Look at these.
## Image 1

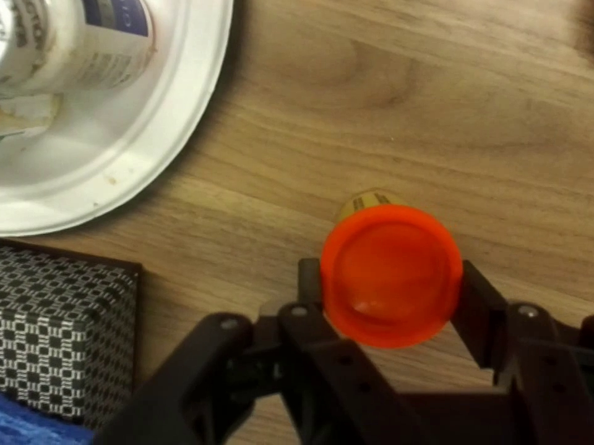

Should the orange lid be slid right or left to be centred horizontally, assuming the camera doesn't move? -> left
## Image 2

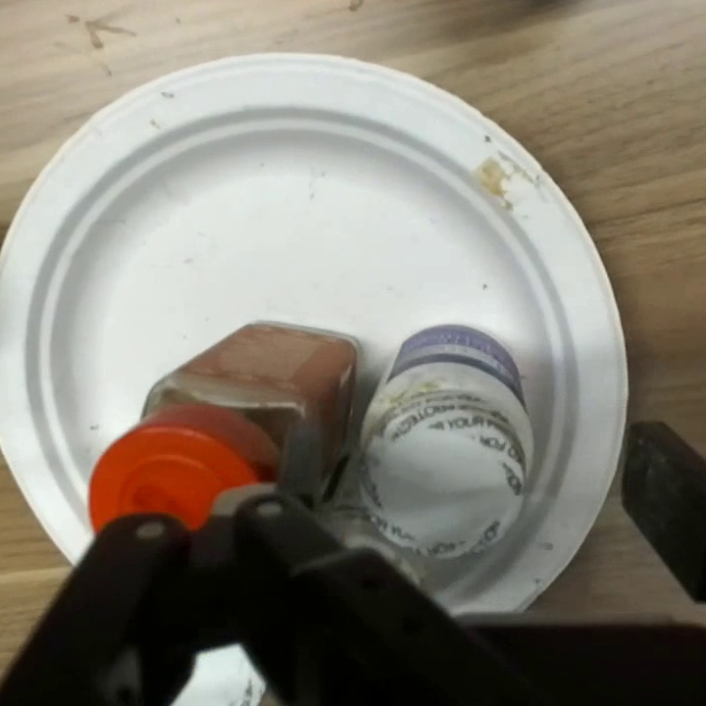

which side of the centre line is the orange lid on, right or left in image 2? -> left
